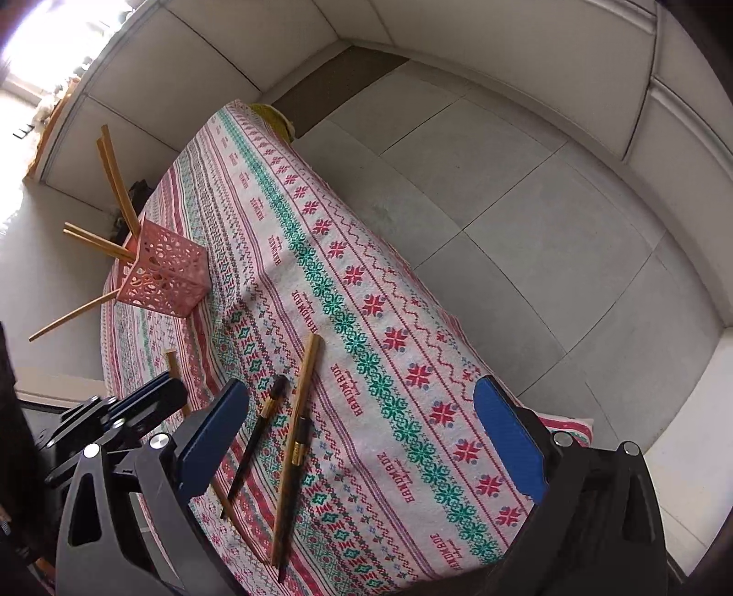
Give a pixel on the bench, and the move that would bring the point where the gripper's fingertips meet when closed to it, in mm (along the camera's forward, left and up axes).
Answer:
[412,321], offset (48, -31, 25)

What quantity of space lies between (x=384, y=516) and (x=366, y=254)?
189mm

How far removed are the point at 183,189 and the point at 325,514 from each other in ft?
1.667

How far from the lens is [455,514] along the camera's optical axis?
0.132 m

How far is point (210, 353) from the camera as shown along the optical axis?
254 mm

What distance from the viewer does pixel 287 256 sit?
0.231m

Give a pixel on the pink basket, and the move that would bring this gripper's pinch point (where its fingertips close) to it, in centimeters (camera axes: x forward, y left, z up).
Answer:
(163, 274), offset (9.9, 19.7, 6.4)

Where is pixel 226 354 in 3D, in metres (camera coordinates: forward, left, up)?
(0.247, 0.131, -0.049)

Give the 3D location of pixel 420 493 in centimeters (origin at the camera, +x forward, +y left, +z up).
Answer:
(14.6, -3.7, -12.0)

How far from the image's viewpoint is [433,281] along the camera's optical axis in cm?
49.9

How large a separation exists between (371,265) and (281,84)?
1119 millimetres

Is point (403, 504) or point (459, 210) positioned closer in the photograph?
point (403, 504)

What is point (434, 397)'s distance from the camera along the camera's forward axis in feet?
0.516

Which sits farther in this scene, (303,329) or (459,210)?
(459,210)

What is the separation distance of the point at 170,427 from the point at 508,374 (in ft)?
1.662

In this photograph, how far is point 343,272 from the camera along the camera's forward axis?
207 mm

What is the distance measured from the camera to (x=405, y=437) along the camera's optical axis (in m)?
0.158

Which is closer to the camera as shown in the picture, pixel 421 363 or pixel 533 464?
pixel 533 464

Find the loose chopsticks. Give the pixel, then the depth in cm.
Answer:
[293, 444], 18.8 cm

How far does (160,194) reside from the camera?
17.31 inches
